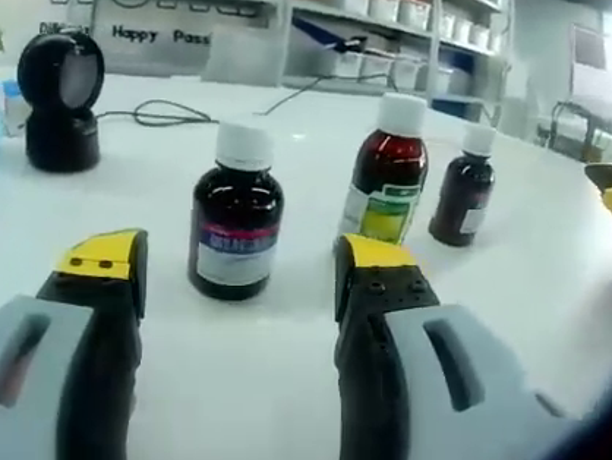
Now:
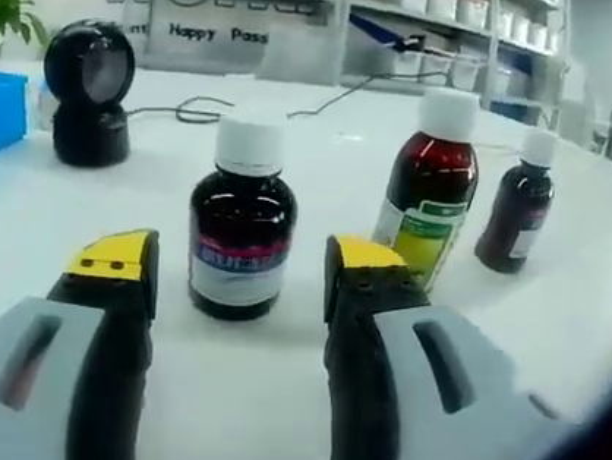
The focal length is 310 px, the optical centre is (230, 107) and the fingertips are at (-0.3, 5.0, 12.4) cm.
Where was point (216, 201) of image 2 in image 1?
[218, 193]
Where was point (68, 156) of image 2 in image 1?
[41, 162]
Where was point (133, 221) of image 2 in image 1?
[115, 223]
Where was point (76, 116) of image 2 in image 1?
[51, 123]
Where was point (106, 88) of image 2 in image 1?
[78, 94]
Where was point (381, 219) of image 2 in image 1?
[348, 201]
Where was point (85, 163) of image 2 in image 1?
[60, 169]
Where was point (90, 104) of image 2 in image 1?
[64, 111]
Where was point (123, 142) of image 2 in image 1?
[94, 147]
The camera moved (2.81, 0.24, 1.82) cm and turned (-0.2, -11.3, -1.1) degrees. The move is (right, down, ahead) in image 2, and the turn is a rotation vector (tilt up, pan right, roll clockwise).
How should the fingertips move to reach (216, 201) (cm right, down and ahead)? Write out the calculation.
Match in image 1: (218, 193)
Lens distortion: small
Corrected for the turn = (218, 193) rotated by (0.2, 11.3, 1.1) degrees = (278, 193)
Parallax in x = 278 − 216 = 62 px
Pixels from centre = 278 − 230 = 48 px
Depth = (focal length × move right − pixels from centre × move ahead) ÷ parallax = (310 × 2.81 − 48 × 1.82) ÷ 62 = (871.1 − 87.36) ÷ 62 = 783.74 ÷ 62 = 12.6 cm
Right of the camera = (x − centre x) × depth ÷ focal length = (216 − 230) × 12.6 ÷ 310 = -0.6 cm
Down from the camera = (y − centre y) × depth ÷ focal length = (201 − 107) × 12.6 ÷ 310 = 3.8 cm
From the fingertips = (right, down, depth) − fingertips = (-0.6, 3.8, 12.6) − (-0.3, 5.0, 12.4) = (-0.3, -1.2, 0.2) cm
Would closing now pinch that exact spot? maybe
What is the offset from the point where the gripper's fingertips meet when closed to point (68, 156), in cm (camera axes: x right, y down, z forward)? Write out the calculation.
Match in image 1: (41, 162)
Lens distortion: too large to triangulate
Estimated depth ≈ 26.5 cm
Right of the camera ≈ -15.5 cm
Down from the camera ≈ 4.6 cm
From the fingertips = (right, down, depth) − fingertips = (-15.5, 4.6, 26.5) − (-0.3, 5.0, 12.4) = (-15.2, -0.4, 14.1) cm
Would closing now pinch that exact spot? no
